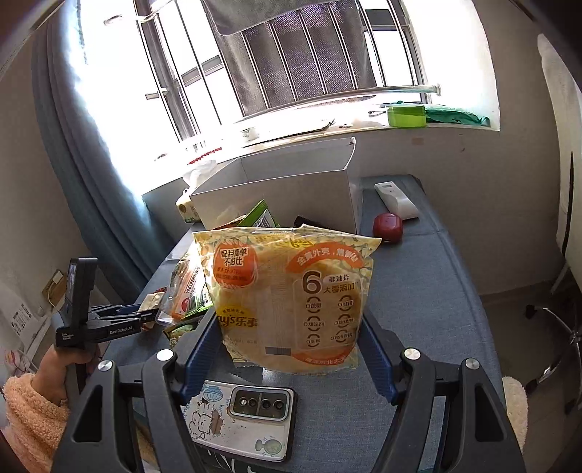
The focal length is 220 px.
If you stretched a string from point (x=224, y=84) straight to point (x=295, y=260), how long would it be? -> 1065 mm
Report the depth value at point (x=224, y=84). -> 779 mm
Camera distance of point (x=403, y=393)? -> 56 mm
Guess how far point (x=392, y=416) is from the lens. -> 138 mm
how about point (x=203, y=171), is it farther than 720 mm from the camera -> no
